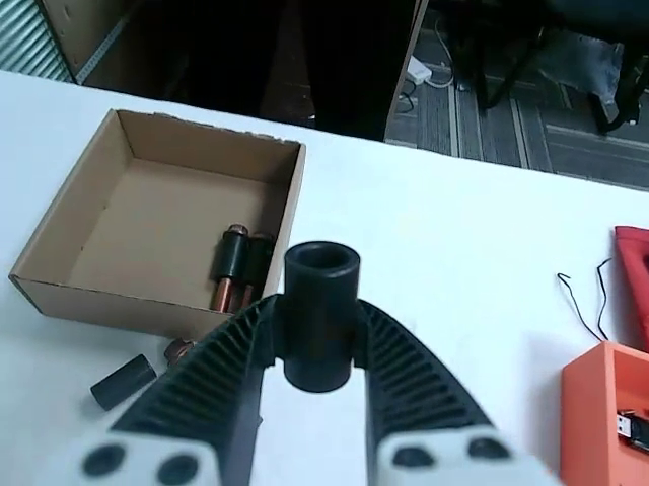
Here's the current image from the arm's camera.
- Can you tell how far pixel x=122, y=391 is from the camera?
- 26.6 cm
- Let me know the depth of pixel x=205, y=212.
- 35.9 cm
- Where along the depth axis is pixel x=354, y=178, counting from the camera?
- 39.8 cm
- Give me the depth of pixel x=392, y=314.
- 33.0 cm
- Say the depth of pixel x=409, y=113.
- 140.4 cm
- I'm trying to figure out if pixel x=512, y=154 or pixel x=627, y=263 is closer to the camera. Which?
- pixel x=627, y=263
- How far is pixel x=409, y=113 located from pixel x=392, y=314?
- 118.0 cm
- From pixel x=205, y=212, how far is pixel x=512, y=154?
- 120.6 cm
